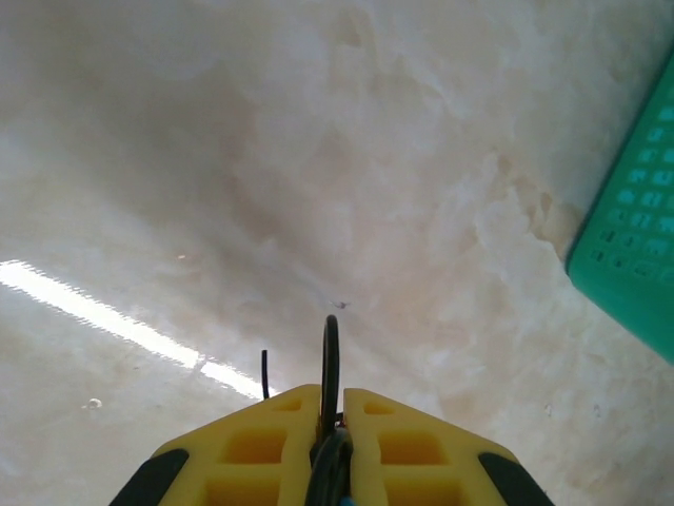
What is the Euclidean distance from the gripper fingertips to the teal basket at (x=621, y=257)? 17 cm.
